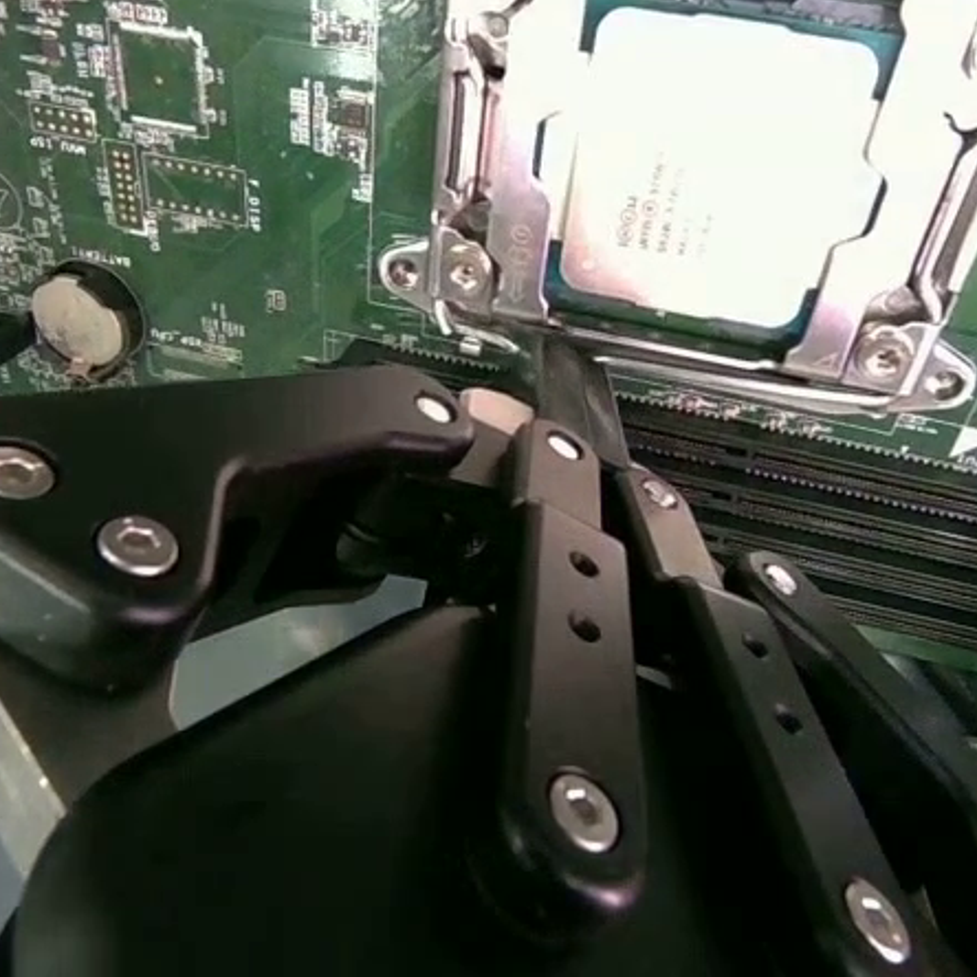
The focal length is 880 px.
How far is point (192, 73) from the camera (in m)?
0.147
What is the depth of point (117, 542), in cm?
7.3
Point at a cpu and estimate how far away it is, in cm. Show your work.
Position in the image: (727, 152)
Edge pixels: (577, 138), (877, 200)
Span in the image = sqrt((877 - 577)^2 + (200 - 138)^2) = 306 px
Real span ≈ 4.5 cm
Distance = focal length * real span / span in the image = 880 * 4.5 / 306 = 12.9 cm
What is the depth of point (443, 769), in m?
0.072
